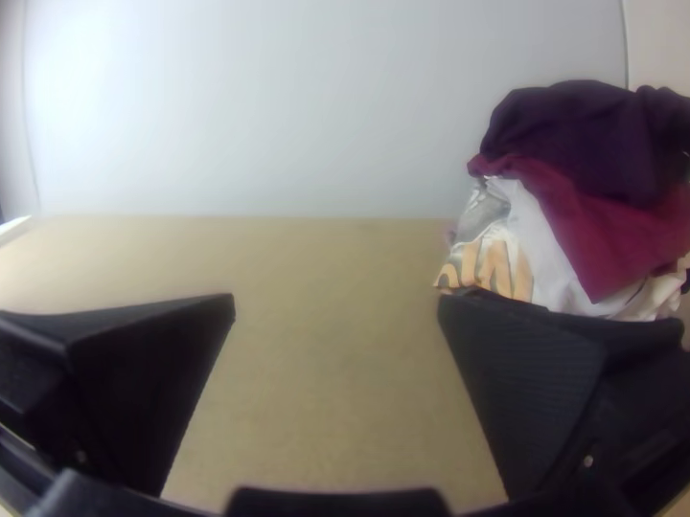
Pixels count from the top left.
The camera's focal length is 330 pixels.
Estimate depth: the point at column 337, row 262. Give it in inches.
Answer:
17.1
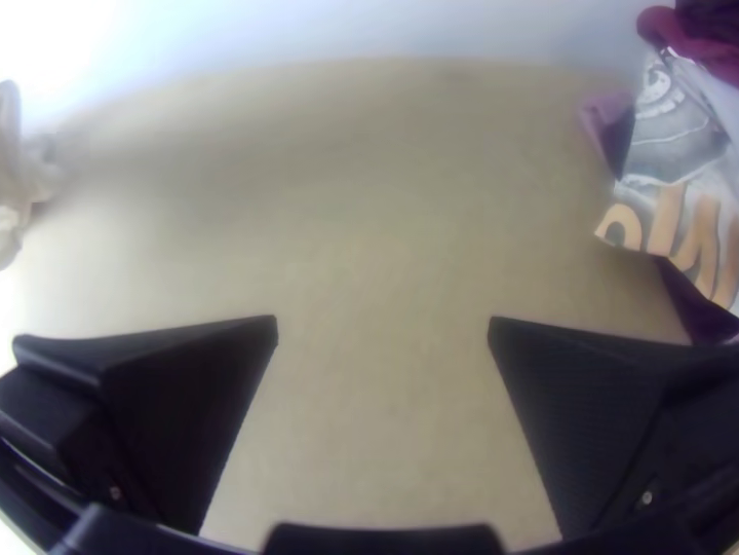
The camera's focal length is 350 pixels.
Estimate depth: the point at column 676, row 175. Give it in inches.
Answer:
5.5
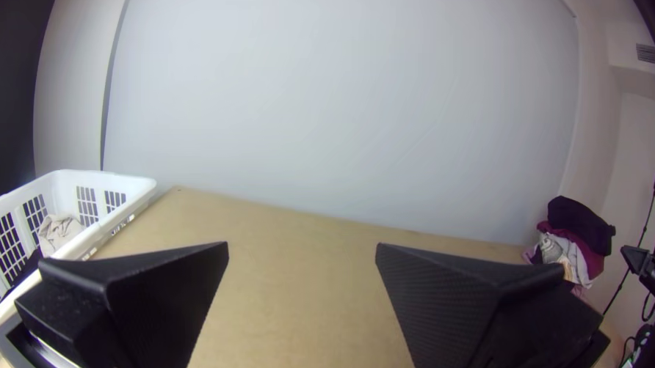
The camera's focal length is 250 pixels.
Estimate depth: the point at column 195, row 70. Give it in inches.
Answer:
22.3
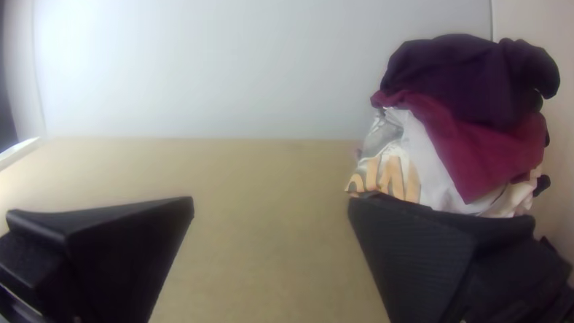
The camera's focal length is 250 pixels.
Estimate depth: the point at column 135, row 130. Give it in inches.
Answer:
29.0
